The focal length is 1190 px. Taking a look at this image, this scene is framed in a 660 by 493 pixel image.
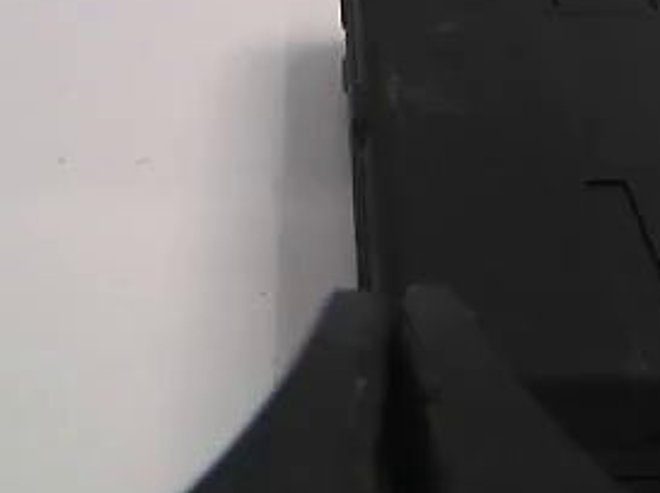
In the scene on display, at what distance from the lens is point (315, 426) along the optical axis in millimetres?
90

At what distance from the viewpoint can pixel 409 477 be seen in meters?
0.102

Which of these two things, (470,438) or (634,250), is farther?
(634,250)

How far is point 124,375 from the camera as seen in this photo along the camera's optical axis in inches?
14.58

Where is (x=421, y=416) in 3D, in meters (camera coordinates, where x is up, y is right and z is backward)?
(-0.013, 0.007, -0.093)

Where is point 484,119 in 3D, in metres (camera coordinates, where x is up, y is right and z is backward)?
(0.039, 0.048, -0.362)

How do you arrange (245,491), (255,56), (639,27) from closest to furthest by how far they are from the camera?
(245,491) < (639,27) < (255,56)

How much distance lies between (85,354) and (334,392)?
29.3 centimetres

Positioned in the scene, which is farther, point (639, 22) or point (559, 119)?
point (639, 22)

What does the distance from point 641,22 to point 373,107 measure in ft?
0.357

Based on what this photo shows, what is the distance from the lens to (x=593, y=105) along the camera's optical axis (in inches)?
14.50

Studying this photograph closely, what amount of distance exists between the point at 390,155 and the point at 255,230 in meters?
0.086

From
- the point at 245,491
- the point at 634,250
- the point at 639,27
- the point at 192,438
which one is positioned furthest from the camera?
the point at 639,27

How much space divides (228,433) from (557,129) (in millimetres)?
132

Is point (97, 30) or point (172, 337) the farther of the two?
point (97, 30)

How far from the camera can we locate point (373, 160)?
0.353m

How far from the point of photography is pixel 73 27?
53.0 centimetres

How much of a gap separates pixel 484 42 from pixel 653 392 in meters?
0.158

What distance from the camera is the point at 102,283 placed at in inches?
15.82

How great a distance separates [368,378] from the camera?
0.098 metres

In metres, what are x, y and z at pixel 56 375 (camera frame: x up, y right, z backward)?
(-0.038, -0.082, -0.371)

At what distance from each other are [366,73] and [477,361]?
11.60 inches

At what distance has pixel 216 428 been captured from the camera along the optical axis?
13.95 inches
